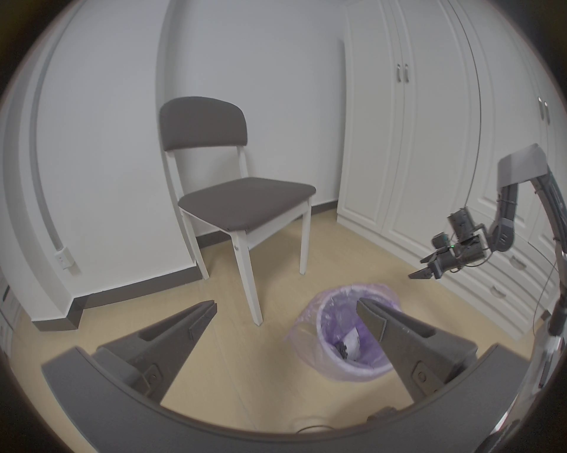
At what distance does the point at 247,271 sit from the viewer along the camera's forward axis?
37.9 cm

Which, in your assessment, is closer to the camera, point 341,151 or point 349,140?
point 349,140

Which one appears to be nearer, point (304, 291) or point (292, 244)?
point (304, 291)

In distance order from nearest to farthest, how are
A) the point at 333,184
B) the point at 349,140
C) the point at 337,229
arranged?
the point at 349,140, the point at 337,229, the point at 333,184

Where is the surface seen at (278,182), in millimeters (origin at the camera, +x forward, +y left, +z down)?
(589, 19, -180)

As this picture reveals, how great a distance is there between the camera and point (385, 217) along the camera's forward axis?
83.8cm

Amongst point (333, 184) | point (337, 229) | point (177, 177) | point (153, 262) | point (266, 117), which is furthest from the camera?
point (333, 184)

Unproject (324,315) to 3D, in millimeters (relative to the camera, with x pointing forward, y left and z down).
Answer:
(322, -97, 206)

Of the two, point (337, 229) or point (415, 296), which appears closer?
point (415, 296)

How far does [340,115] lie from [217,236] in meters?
1.345

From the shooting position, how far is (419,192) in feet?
2.035

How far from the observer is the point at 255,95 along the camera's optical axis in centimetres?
70.6

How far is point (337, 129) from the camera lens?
109.2 centimetres

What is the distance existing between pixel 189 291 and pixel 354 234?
1.104m

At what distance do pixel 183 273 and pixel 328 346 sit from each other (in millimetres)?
685

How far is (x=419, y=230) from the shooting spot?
667 millimetres

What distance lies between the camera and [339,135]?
3.710 ft

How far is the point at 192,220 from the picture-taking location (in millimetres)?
830

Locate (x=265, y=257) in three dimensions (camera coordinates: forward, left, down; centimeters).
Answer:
(86.7, 10.2, 17.3)

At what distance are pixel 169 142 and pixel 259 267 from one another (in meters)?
0.689

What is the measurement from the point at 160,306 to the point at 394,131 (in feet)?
4.817

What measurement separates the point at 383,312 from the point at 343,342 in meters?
0.448

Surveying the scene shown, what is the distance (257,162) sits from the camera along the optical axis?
35.68 inches
